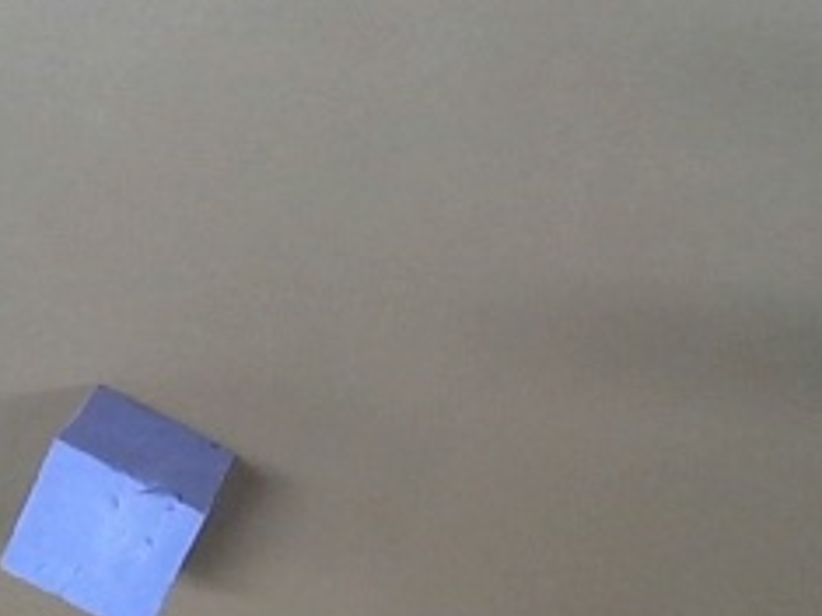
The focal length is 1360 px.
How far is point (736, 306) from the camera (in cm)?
51.7
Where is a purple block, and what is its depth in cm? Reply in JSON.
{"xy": [131, 481], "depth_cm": 49.4}
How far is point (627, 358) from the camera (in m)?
0.526
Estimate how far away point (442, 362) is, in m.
0.533
